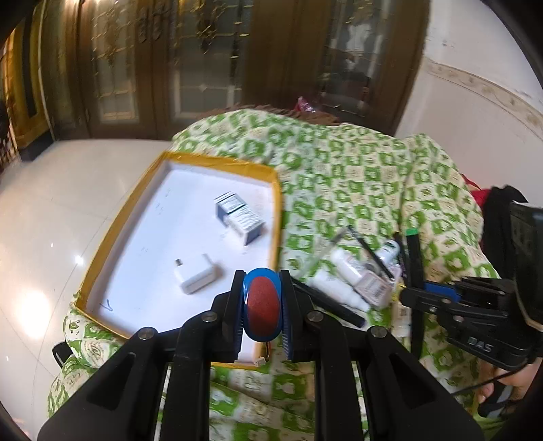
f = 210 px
(1) How far back from the lens is the surface at 303,345?
A: 66 mm
B: 39 mm
Solution: A: 66 mm
(2) nearer the camera? the surface at 203,110 or the surface at 337,160
A: the surface at 337,160
B: the surface at 203,110
Solution: A: the surface at 337,160
(3) What distance separates the surface at 357,81 from the camera?
A: 894 mm
B: 1901 mm
Solution: A: 894 mm
(4) Please compute the straight-line distance between the surface at 303,345 and the surface at 245,209.
A: 513 mm
B: 245 mm
Solution: B: 245 mm
(5) What's the depth to the surface at 123,206?
A: 256 mm
B: 469 mm
Solution: A: 256 mm
(6) Distance of the surface at 245,209 from the lens?
A: 300 mm
B: 165 mm
Solution: A: 300 mm
(7) distance from the surface at 357,81 to the surface at 312,259?
A: 2210 mm
B: 1140 mm
Solution: B: 1140 mm
